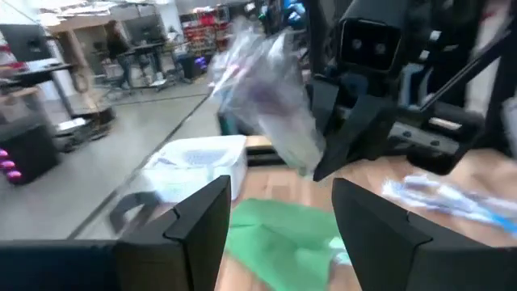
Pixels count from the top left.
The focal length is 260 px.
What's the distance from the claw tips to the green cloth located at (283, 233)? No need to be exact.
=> 33 centimetres.
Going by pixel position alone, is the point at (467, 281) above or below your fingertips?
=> Below.
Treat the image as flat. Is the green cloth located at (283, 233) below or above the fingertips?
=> Below.
